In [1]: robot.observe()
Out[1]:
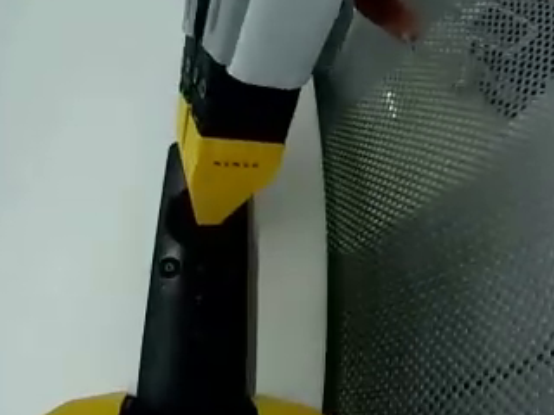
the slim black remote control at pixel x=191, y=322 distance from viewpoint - 120 millimetres
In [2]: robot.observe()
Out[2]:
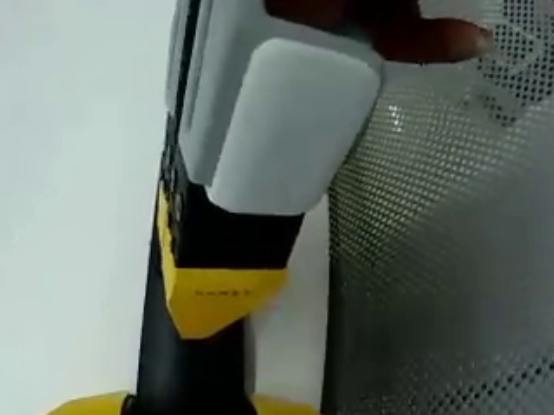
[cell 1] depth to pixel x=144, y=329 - 118 millimetres
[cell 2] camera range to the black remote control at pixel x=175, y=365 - 101 millimetres
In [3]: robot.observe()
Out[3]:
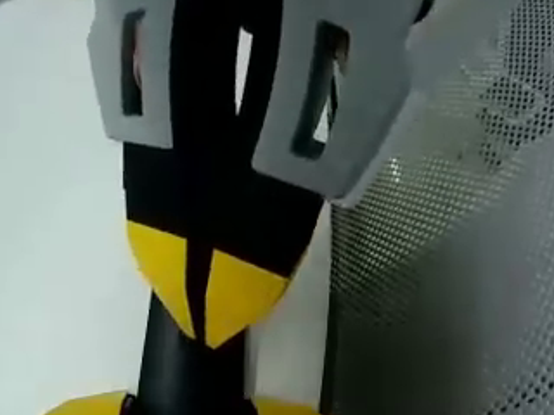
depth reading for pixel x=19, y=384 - 99 millimetres
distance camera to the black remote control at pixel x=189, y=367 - 101 millimetres
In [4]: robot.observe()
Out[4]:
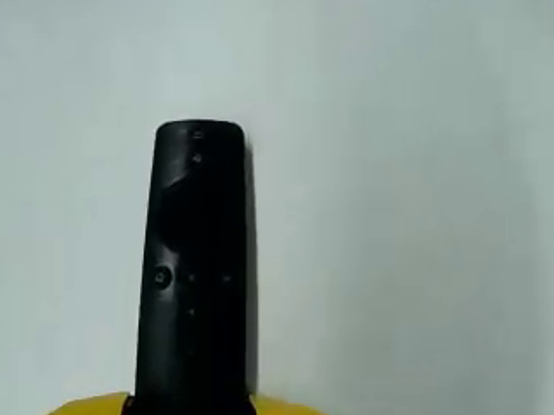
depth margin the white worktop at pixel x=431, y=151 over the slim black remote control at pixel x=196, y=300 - 48 millimetres
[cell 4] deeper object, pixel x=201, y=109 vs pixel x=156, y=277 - Pixel x=201, y=109
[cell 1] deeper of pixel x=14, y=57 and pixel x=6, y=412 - Pixel x=14, y=57
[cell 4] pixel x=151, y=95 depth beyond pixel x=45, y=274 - 33 millimetres
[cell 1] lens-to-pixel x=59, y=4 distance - 261 millimetres
